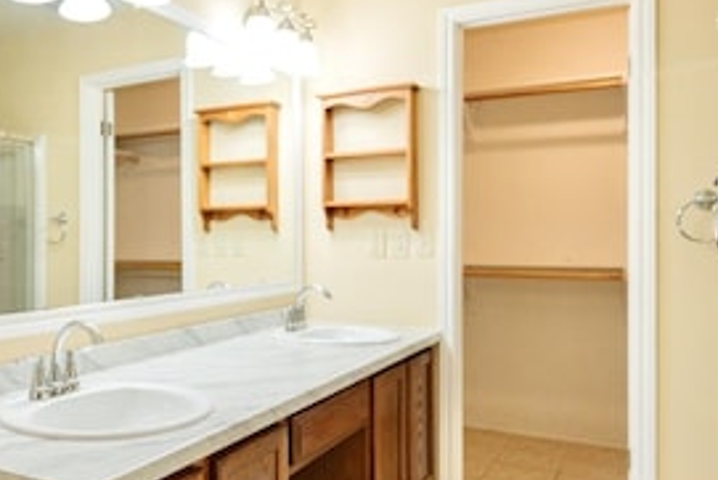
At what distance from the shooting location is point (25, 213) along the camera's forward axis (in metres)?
1.68

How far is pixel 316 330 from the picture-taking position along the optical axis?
291 centimetres

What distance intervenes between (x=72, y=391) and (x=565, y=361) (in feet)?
10.8

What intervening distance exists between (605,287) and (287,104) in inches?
86.2

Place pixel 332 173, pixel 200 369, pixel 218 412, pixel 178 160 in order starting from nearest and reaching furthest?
1. pixel 218 412
2. pixel 200 369
3. pixel 178 160
4. pixel 332 173

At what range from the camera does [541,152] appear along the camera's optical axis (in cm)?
427

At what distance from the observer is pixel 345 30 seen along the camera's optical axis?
318 centimetres

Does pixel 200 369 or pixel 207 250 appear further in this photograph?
pixel 207 250

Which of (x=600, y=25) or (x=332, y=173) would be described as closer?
(x=332, y=173)

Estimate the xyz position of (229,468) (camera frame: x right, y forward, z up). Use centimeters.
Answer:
(-28, 145, -49)

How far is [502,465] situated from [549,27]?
7.69ft

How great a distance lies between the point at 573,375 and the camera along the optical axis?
4.32 meters

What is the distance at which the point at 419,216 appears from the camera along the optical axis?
121 inches

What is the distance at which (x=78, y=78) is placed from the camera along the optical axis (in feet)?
6.20

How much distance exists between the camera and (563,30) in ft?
13.6

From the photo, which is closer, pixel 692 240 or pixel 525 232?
pixel 692 240

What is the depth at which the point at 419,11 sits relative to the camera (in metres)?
3.09

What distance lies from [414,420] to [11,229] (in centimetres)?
172

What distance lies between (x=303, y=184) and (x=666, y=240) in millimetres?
1367

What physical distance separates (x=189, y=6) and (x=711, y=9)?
5.92ft

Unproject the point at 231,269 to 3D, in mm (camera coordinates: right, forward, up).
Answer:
(-521, 2699, -116)

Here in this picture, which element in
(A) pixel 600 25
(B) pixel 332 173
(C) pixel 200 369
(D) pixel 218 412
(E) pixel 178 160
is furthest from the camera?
(A) pixel 600 25

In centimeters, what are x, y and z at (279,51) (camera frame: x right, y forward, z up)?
(-35, 283, 77)
